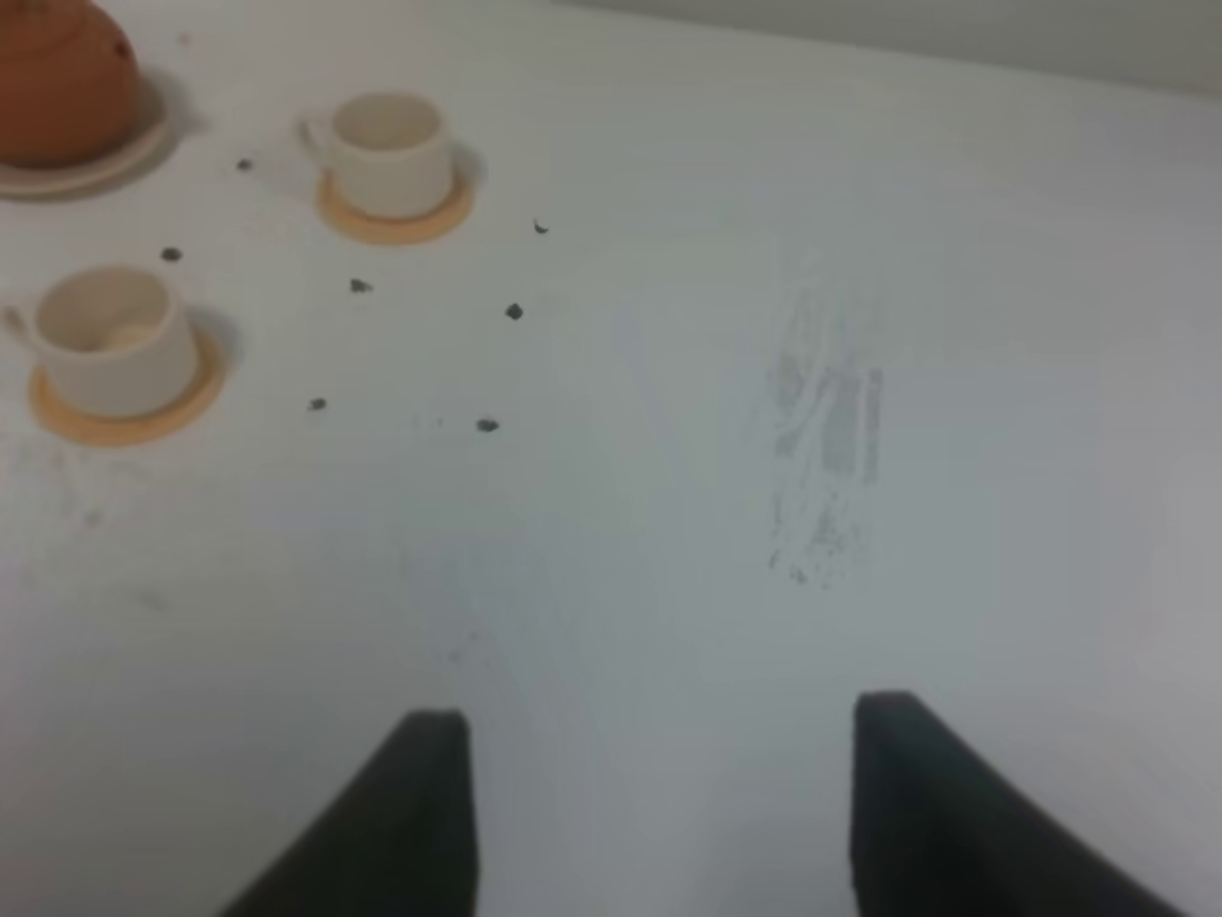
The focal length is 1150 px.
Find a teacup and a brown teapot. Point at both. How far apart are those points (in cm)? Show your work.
Teacup: at (107, 333), depth ≈ 46.0 cm
Brown teapot: at (69, 75), depth ≈ 51.6 cm
Gap across the image ≈ 12.7 cm
Depth gap = 51.6 - 46.0 = 5.6 cm
Straight-line distance = √(gap across the image² + depth gap²) = √(12.7² + 5.6²) = 13.9 cm
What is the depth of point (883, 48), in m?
0.669
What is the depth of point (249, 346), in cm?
47.9
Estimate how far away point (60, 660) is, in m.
0.380
